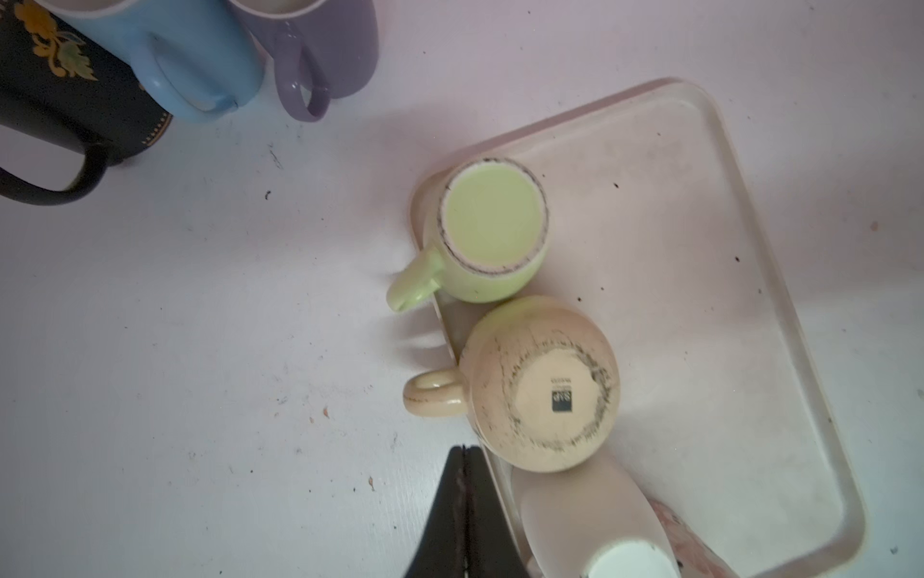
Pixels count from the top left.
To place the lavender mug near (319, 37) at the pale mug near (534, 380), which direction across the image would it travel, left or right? Right
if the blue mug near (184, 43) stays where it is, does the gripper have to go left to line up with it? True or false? True
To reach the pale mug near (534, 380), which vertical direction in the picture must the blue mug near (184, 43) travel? Down
